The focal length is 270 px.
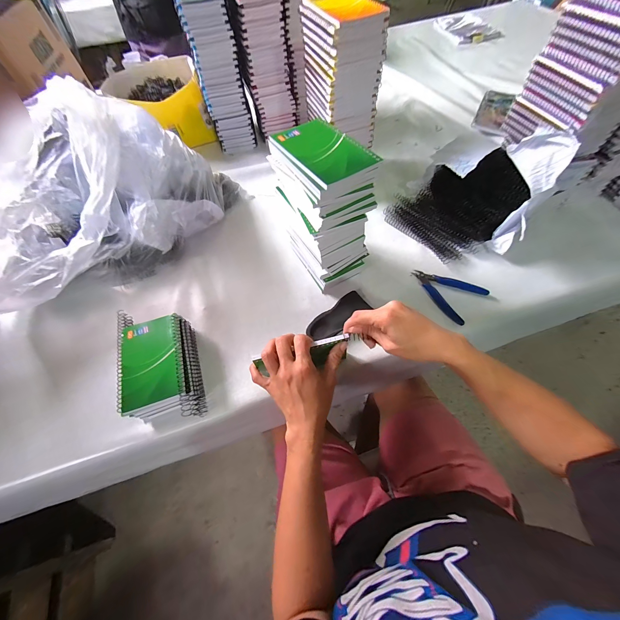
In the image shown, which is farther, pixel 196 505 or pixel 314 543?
pixel 196 505

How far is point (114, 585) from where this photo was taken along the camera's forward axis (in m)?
0.836

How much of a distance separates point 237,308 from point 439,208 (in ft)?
1.406

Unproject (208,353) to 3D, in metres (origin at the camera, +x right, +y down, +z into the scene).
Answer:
(-0.165, 0.071, 0.436)

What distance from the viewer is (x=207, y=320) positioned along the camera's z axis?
470mm

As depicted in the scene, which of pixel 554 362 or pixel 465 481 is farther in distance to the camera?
pixel 554 362

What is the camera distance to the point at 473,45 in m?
0.901

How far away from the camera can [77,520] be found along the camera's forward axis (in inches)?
36.81

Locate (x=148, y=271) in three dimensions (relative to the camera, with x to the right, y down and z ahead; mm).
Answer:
(-309, -74, 513)

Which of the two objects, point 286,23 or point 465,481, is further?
point 286,23

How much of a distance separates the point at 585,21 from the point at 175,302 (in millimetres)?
705

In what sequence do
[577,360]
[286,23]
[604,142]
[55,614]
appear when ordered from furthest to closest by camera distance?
[577,360]
[55,614]
[286,23]
[604,142]

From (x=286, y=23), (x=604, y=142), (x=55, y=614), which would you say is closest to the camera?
(x=604, y=142)

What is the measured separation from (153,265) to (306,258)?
29.4cm

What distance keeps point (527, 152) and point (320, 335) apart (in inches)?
16.48

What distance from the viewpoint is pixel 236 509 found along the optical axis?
3.179ft

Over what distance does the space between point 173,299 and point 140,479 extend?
0.881 m

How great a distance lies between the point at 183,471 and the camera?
1.002 metres

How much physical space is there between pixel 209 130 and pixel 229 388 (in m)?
0.683

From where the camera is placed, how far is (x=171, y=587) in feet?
2.762

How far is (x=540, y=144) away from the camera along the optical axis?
0.383 meters

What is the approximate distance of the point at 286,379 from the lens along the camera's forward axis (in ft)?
1.069

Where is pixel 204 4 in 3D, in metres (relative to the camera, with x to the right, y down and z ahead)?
(-0.199, -0.576, 0.506)
